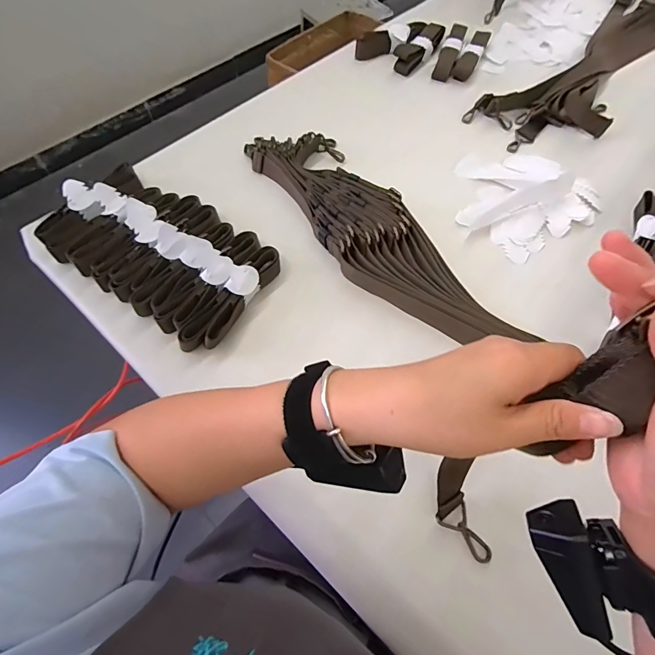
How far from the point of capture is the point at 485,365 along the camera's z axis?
20.7 cm

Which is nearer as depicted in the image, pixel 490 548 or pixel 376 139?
pixel 490 548

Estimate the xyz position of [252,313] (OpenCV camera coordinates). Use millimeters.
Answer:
(-111, -21, 584)

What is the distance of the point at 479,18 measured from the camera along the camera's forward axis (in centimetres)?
102.6

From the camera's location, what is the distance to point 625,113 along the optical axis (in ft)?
2.763

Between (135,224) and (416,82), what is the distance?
0.698 m

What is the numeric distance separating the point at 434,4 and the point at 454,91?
388 millimetres

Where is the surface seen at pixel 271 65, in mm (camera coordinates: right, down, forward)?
(-164, -771, 1163)

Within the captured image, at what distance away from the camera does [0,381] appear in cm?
158.5

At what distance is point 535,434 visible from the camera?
0.202 metres

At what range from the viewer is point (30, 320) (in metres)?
1.611

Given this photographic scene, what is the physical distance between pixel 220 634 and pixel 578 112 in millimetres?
1002

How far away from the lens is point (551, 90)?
809mm

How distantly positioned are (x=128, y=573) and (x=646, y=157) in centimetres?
104.1

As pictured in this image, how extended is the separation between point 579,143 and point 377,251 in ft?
1.731

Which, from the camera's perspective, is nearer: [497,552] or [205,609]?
[205,609]

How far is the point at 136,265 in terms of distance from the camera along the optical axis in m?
0.581

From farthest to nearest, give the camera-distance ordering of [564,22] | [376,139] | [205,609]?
[564,22] > [376,139] > [205,609]

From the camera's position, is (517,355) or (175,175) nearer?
(517,355)

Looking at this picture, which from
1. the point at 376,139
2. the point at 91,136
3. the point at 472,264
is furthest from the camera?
the point at 91,136

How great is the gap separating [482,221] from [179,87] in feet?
7.472

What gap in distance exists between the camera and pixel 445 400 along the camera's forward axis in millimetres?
203

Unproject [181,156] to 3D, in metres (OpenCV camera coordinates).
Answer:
(-0.294, -0.344, 0.797)
